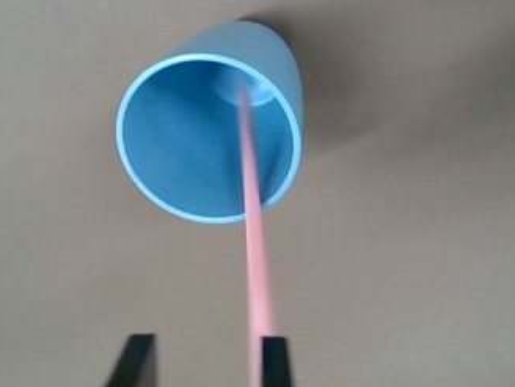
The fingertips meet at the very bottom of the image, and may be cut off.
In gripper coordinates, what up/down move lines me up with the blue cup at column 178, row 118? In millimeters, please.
It's 59 millimeters up.
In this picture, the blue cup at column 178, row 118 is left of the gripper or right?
Left, I think.
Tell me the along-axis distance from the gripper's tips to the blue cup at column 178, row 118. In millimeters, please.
Approx. 160 millimeters.
